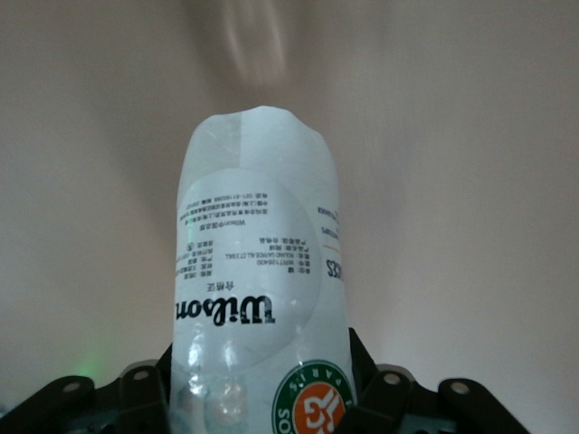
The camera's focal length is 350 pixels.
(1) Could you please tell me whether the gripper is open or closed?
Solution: Partly open, around an object
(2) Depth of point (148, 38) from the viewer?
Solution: 218 millimeters.
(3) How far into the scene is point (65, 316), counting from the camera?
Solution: 466 millimeters.
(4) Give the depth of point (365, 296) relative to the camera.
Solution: 358 millimeters.
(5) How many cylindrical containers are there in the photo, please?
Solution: One
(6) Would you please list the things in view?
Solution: Wilson-labelled cylindrical container, black gripper fingers, plain pale surface
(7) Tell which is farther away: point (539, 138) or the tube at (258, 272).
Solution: Point (539, 138).
